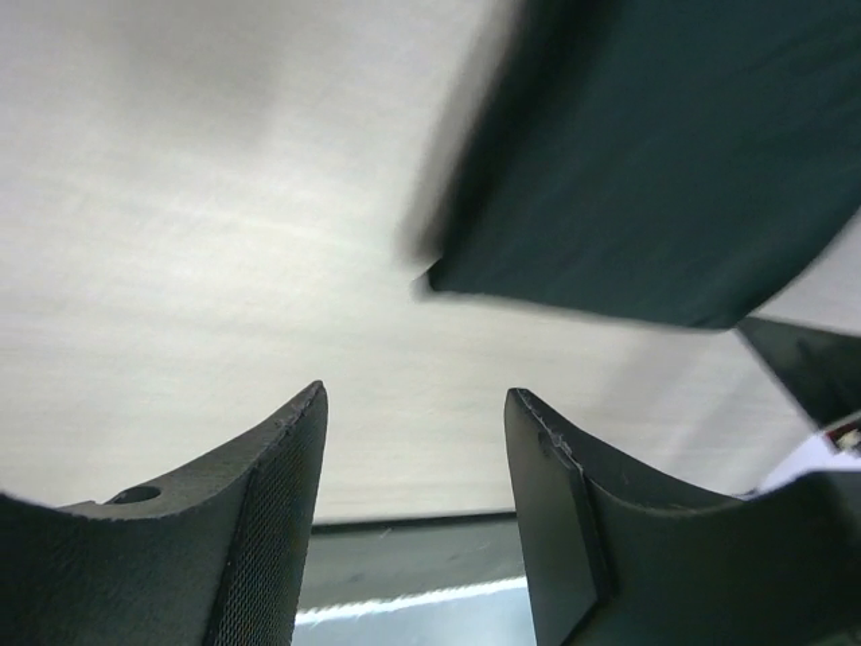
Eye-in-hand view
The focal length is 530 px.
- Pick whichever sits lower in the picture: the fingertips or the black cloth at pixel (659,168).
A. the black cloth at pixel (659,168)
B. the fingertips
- B
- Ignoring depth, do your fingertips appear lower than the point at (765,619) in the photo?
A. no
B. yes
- A
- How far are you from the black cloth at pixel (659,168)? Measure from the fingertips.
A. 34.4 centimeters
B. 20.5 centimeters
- B
